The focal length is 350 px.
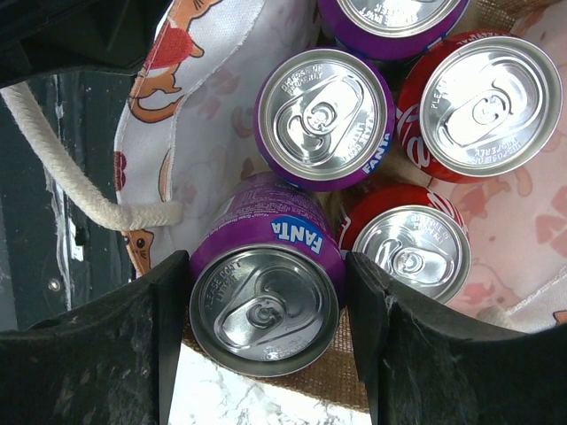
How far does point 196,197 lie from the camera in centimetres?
16.7

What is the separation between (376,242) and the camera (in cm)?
15.8

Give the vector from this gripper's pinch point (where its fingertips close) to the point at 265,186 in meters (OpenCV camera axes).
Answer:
(-0.002, -0.031, 0.009)

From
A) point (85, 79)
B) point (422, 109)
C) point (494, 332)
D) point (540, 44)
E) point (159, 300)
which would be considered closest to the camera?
point (494, 332)

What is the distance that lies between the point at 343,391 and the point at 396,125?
118mm

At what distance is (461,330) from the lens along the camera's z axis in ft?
0.218

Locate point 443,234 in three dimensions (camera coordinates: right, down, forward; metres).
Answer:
(0.070, 0.009, 0.154)

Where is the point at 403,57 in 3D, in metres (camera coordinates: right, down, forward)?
(0.051, -0.068, 0.150)

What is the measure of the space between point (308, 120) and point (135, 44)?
8.0cm

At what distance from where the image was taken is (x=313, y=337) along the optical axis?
0.408 feet

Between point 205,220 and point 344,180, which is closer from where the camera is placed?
point 344,180

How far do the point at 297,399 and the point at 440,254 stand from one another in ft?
0.791

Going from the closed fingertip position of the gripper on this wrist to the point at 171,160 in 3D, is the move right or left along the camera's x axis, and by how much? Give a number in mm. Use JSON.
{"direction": "left", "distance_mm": 42}

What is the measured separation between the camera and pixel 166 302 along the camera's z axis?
0.104 m

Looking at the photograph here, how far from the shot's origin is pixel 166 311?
105 millimetres

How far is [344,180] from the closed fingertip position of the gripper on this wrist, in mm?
46

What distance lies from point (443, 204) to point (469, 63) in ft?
0.195

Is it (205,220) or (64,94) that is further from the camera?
(64,94)

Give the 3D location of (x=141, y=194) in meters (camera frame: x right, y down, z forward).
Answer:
(-0.057, -0.008, 0.139)

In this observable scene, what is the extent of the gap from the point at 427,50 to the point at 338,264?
98mm

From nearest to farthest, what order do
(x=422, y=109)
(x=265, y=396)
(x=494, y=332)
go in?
1. (x=494, y=332)
2. (x=422, y=109)
3. (x=265, y=396)

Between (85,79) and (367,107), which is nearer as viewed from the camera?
(367,107)

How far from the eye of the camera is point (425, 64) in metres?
0.141

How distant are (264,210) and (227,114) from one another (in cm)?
6.7

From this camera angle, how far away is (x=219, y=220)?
0.136m

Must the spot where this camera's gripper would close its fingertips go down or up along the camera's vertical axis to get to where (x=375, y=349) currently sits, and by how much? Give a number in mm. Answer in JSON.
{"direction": "down", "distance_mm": 21}

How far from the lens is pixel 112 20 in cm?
12.4
